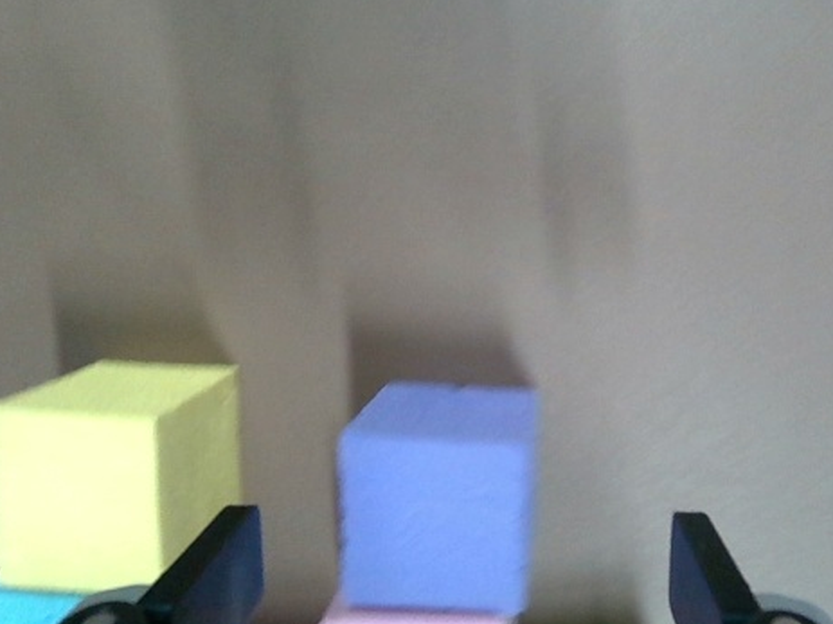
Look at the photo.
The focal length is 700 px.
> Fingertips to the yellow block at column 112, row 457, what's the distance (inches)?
Approximately 5.2 in.
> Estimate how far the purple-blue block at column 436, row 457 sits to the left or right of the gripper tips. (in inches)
0.5 in left.
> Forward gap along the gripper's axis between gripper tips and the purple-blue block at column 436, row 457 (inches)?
Approximately 2.0 in.
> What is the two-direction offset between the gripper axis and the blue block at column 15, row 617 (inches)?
5.9 in left, then 2.0 in down.
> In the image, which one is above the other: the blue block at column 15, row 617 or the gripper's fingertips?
The gripper's fingertips.
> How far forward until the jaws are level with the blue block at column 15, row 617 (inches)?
Approximately 2.2 in.
